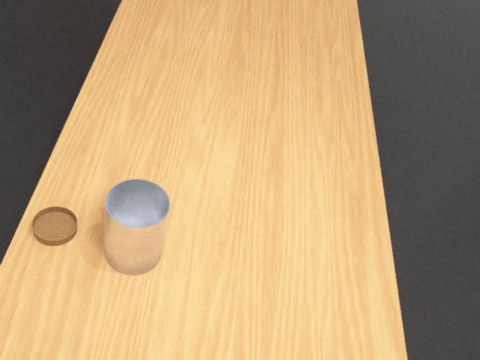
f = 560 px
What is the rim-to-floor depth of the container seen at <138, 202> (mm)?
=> 102
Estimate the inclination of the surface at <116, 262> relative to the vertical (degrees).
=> 1
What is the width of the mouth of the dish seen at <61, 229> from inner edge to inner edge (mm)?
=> 59
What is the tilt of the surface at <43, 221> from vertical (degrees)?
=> 90
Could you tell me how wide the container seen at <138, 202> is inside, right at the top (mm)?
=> 80
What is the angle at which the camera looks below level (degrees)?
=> 46
